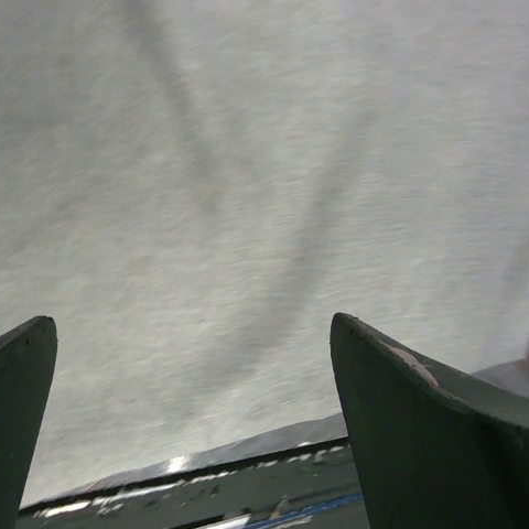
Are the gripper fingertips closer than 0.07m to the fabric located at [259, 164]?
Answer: No.
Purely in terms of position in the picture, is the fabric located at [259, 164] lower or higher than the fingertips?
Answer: Higher.
